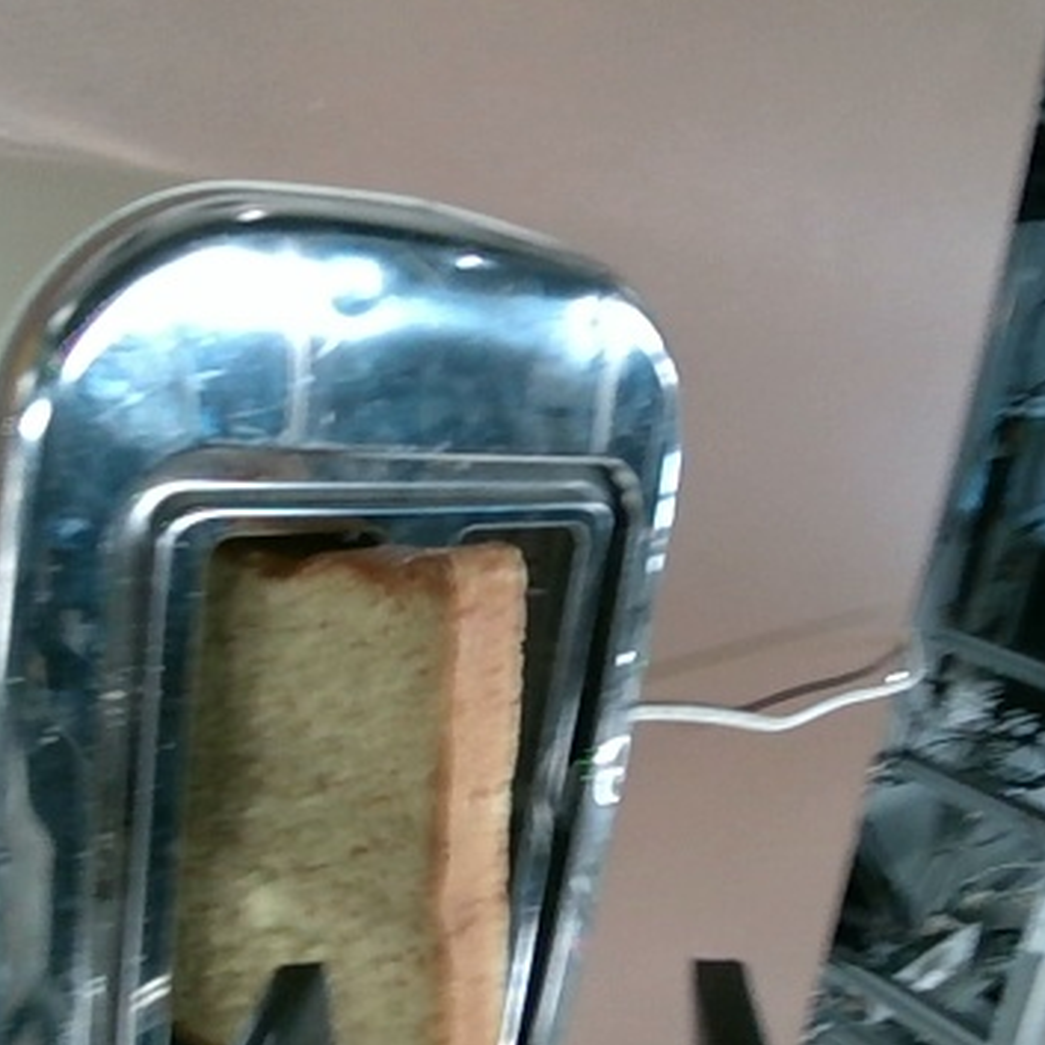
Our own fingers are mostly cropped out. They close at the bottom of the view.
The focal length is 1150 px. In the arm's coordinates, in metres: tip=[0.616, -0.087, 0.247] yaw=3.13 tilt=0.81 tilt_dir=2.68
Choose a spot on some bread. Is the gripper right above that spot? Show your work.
Bread: pixel (359, 845)
Where the gripper would land: (318, 858)
Gap right in the image ~ 0.005 m
Gap up in the image ~ 0.004 m
Image right, in the arm's axes = (cos(yaw), sin(yaw)) = (cos(3.13), sin(3.13)) = (-1.000, 0.012)
Image up, in the arm's axes = (-sin(yaw), cos(yaw)) = (-0.012, -1.000)
Move = gap right * image right + gap up * image up = 0.005 * (-1.000, 0.012) + 0.004 * (-0.012, -1.000) = (-0.005, -0.004) m
Target = tip + move = (0.616, -0.087) + (-0.005, -0.004) = (0.611, -0.091) m
Length of the move = sqrt((-0.005)**2 + (-0.004)**2) = 0.006 m
Lined up (within 0.02 m)? 0.006 < 0.02, so yes
